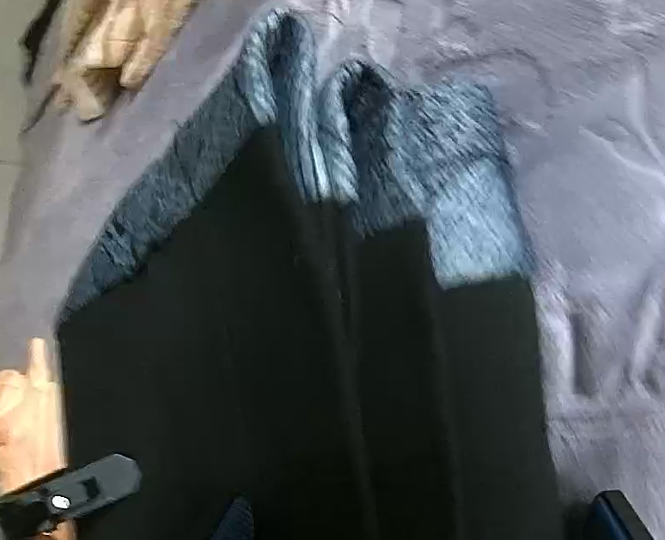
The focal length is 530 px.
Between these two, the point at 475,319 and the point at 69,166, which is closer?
the point at 475,319

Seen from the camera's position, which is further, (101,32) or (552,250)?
(101,32)

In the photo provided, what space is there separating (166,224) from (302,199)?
74 millimetres

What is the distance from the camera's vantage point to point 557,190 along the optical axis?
4.97 inches

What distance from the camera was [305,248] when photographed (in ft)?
0.364

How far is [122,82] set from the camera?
1.351 ft

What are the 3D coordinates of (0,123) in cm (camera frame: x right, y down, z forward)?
(-133.3, -63.5, 175.3)

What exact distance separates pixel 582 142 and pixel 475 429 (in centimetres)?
7.7

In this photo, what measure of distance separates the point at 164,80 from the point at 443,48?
27.1 cm

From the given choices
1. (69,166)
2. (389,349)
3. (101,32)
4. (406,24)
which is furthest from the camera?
(69,166)

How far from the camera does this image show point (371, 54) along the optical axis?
180mm

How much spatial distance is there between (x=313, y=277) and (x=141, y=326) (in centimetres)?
11.0

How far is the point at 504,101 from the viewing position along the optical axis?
5.47 inches

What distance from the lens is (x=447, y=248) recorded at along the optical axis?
0.387ft

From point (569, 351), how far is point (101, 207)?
41.0 centimetres

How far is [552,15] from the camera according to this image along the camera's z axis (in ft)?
0.420

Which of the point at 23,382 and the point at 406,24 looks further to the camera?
the point at 23,382

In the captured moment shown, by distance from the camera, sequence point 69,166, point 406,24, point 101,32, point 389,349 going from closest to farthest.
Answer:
1. point 389,349
2. point 406,24
3. point 101,32
4. point 69,166

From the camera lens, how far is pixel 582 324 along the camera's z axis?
0.118 m

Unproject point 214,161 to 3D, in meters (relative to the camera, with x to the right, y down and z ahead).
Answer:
(-0.031, -0.028, 0.132)

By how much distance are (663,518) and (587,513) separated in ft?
0.066

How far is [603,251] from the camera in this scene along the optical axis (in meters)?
0.115

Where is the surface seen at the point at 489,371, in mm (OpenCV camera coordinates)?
(34, 22, 110)
